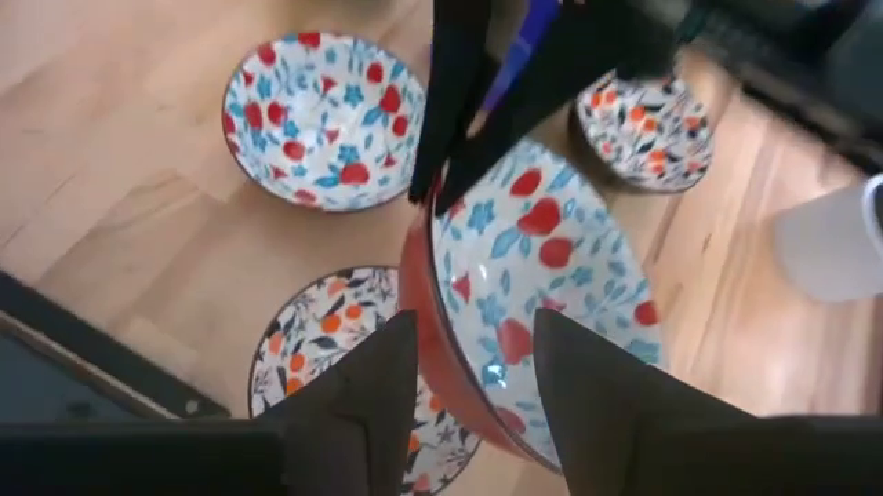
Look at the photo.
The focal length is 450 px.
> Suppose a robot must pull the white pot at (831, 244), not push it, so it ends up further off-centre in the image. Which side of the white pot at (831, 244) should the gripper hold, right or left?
right
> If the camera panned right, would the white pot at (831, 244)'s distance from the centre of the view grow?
no
